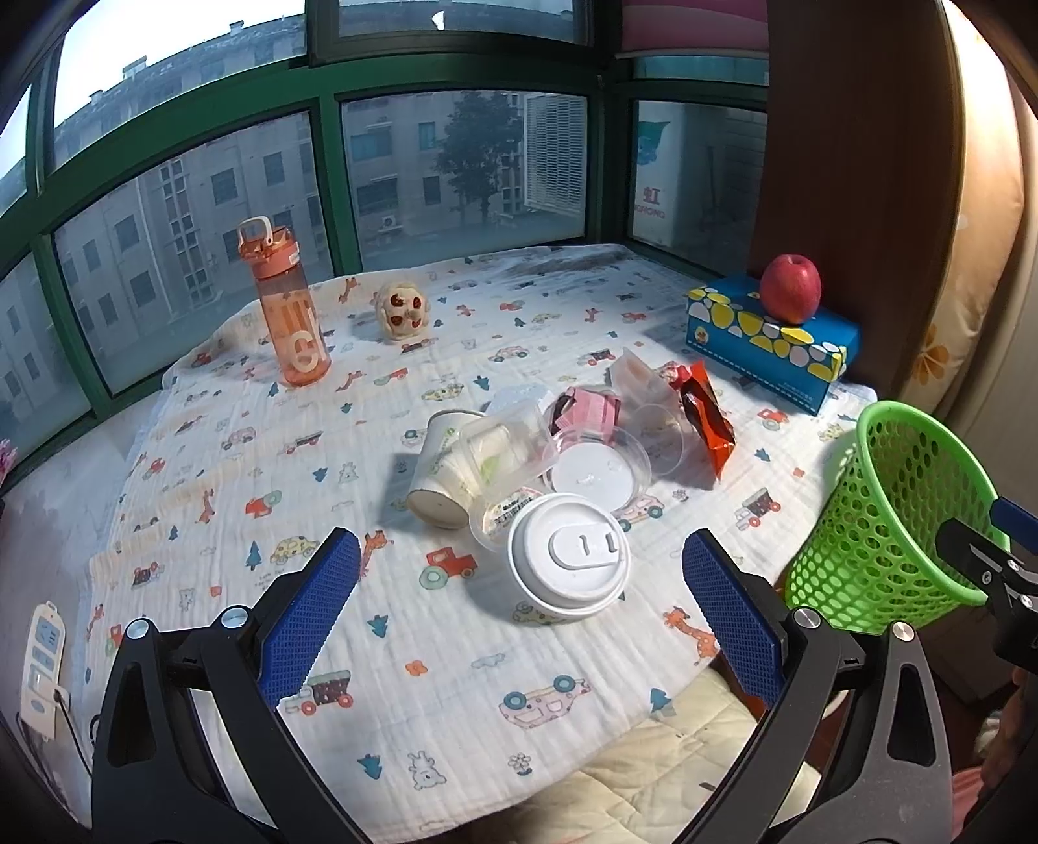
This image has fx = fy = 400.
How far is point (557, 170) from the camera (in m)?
0.796
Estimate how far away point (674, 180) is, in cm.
93.6
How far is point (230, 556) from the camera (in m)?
0.285
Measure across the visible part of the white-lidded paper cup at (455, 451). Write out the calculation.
True size ≈ 9.9 cm
Edge pixels: (434, 525), (467, 410)
Apparent size = √((467 - 434)² + (525 - 410)²) = 120 px
